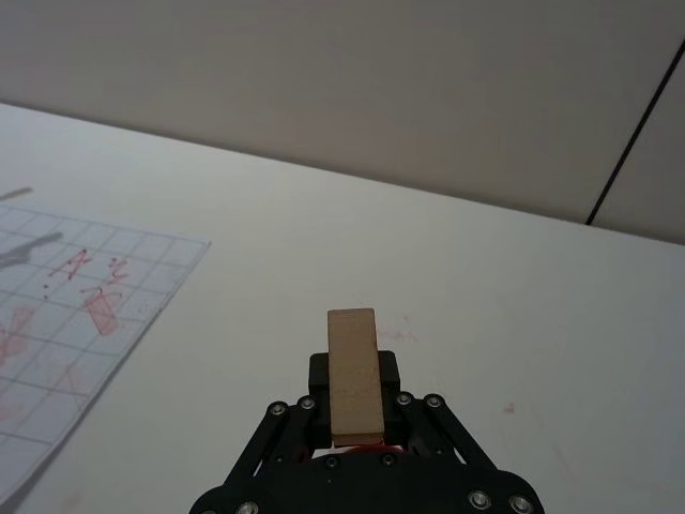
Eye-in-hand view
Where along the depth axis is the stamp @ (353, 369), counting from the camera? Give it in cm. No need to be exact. Approximately 15 centimetres
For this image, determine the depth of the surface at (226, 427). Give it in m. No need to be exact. Approximately 0.24 metres
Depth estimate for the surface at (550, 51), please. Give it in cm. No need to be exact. Approximately 32 centimetres
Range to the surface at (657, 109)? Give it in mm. Approximately 326 millimetres
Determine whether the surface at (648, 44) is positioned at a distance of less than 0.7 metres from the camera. Yes
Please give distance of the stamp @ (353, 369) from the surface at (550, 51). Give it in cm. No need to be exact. Approximately 31 centimetres
